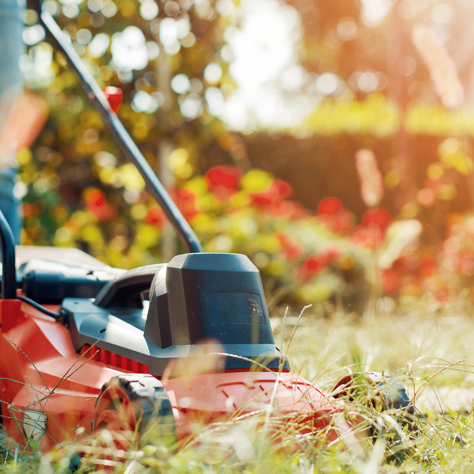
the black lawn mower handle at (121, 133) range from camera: 2.09 m
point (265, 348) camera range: 1.61 m
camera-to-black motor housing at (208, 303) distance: 1.60 m
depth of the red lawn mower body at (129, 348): 1.64 m
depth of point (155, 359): 1.58 m
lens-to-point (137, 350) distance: 1.62 m
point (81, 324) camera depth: 1.73 m
